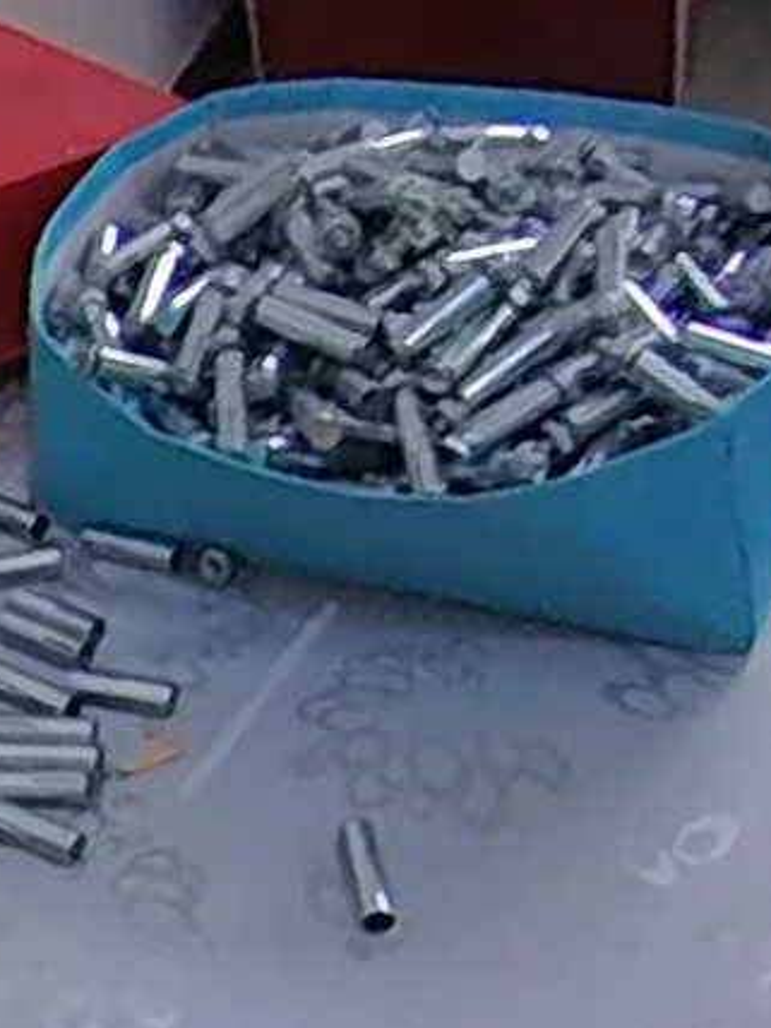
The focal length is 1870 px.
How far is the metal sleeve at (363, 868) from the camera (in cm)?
58.8
